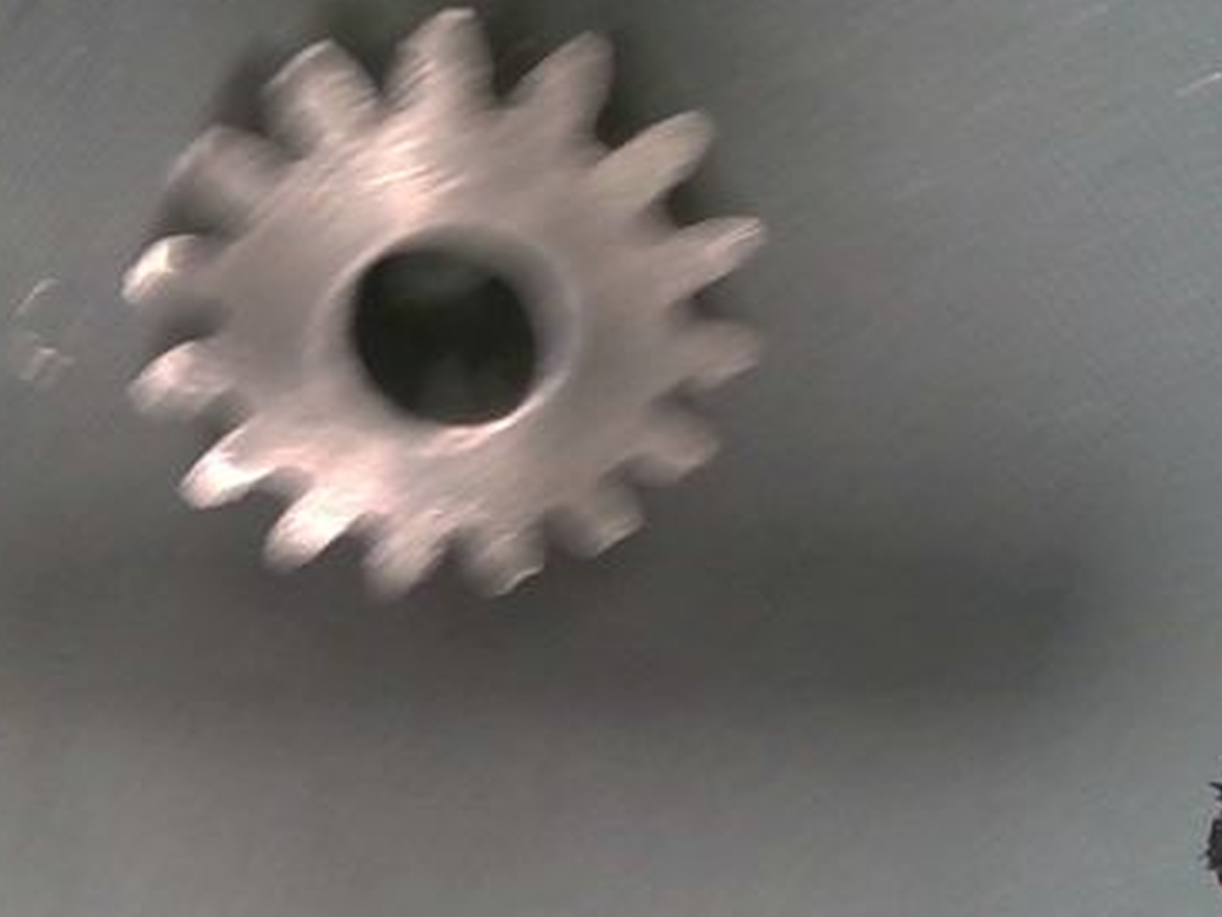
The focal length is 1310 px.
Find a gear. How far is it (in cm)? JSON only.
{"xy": [441, 172], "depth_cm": 10.2}
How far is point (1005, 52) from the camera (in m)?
0.10
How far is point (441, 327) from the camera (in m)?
0.11
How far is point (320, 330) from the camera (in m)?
0.11
